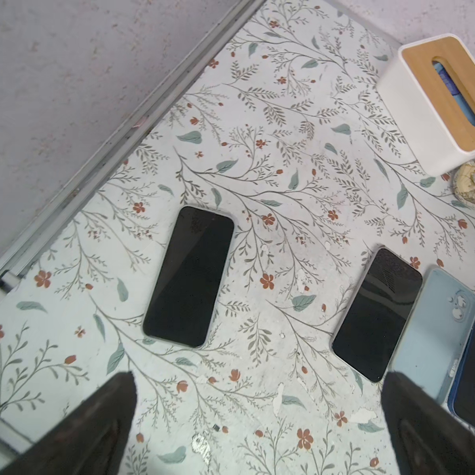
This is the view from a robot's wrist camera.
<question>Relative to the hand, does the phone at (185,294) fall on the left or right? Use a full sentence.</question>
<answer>With the gripper as reference, the phone at (185,294) sits to the left.</answer>
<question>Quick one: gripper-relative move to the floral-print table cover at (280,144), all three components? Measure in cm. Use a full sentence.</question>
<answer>To bring the fingertips to the floral-print table cover, the gripper must move 2.4 cm right, 2.5 cm up and 33.1 cm forward.</answer>
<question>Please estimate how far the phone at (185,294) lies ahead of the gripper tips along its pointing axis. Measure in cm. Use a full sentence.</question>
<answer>Along the tool axis, the phone at (185,294) sits beyond the tool tip by 17.5 cm.</answer>
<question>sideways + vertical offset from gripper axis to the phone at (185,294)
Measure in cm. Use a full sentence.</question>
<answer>The alignment correction needed for the phone at (185,294) in the gripper's frame is 8.7 cm left and 10.1 cm down.</answer>
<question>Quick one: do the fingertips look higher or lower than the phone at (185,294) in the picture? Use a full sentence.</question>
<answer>The fingertips are lower in the picture.</answer>
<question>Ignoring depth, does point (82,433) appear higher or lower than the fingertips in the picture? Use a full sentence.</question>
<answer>In the picture, point (82,433) appears lower than the fingertips.</answer>
